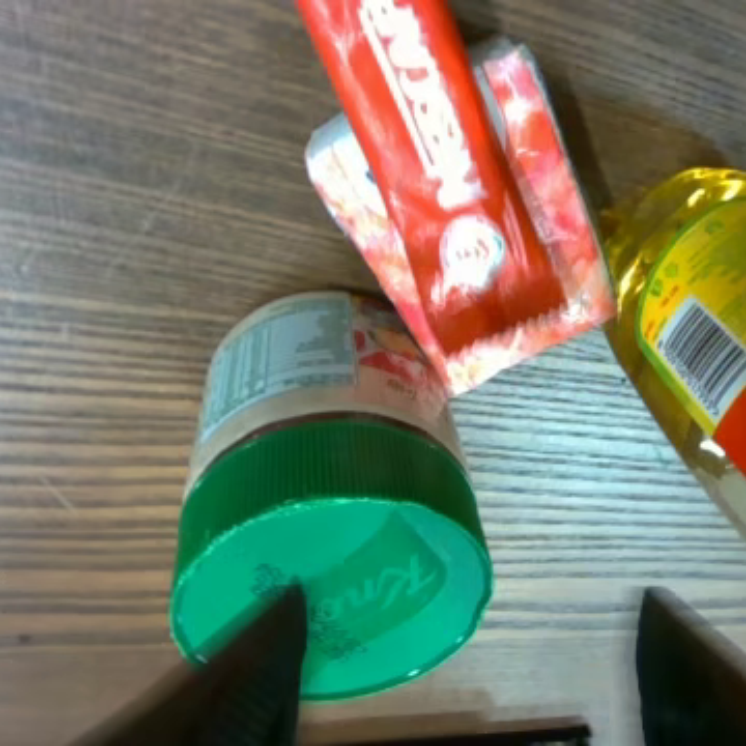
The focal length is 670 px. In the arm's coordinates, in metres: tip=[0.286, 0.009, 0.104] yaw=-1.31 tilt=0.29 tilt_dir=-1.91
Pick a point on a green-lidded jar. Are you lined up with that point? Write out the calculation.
Green-lidded jar: pixel (332, 500)
Spot straight below the gripper: (386, 318)
Gap right in the picture ≈ -0.018 m
Gap up in the picture ≈ -0.005 m
Picture right, in the arm's axes = (cos(yaw), sin(yaw)) = (cos(-1.31), sin(-1.31)) = (0.258, -0.966)
Picture up, in the arm's axes = (-sin(yaw), cos(yaw)) = (0.966, 0.258)
Move = gap right * picture right + gap up * picture up = -0.018 * (0.258, -0.966) + (-0.005) * (0.966, 0.258) = (-0.009, 0.016) m
Goal = tip + move = (0.286, 0.009) + (-0.009, 0.016) = (0.277, 0.025) m
Length of the move = sqrt((-0.009)^2 + 0.016^2) = 0.018 m
Lined up (within 0.02 m)? 0.018 < 0.02, so yes
